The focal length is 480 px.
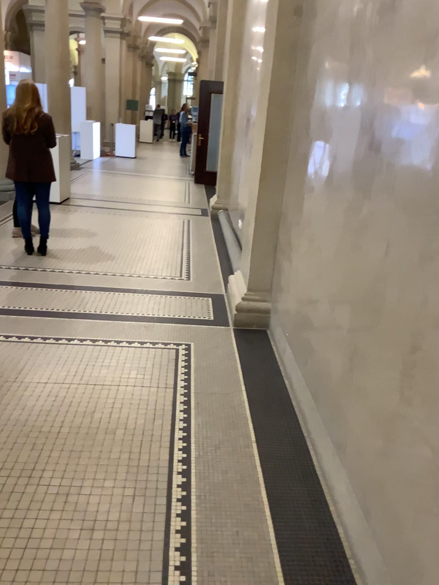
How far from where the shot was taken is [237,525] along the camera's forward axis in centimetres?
190

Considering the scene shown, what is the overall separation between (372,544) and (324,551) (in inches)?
9.8

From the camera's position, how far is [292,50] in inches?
121

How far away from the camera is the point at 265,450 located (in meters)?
2.34

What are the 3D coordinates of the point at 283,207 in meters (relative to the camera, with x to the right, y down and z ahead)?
(0.44, -0.57, 3.36)

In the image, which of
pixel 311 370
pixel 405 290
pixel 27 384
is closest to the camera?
pixel 405 290

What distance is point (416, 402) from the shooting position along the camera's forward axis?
1.37m

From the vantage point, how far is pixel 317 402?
93.0 inches

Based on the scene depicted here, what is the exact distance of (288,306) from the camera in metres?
3.10

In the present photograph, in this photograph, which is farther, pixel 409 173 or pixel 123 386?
pixel 123 386

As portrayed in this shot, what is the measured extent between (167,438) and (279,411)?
660 millimetres

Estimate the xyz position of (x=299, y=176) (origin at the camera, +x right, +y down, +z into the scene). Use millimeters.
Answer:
(478, -694, 2928)

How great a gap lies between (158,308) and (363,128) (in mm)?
2376

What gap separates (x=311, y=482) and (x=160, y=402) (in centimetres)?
92

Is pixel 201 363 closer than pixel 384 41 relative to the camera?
No

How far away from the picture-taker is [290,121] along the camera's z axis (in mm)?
3172

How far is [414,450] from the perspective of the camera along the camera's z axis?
4.49 ft

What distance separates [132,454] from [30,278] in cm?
262

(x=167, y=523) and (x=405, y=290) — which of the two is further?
(x=167, y=523)

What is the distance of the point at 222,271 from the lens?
4.81m

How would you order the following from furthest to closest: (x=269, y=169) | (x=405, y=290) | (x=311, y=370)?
(x=269, y=169), (x=311, y=370), (x=405, y=290)

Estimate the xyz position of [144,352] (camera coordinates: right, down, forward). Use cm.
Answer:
(-50, 40, 320)

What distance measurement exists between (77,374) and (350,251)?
68.5 inches
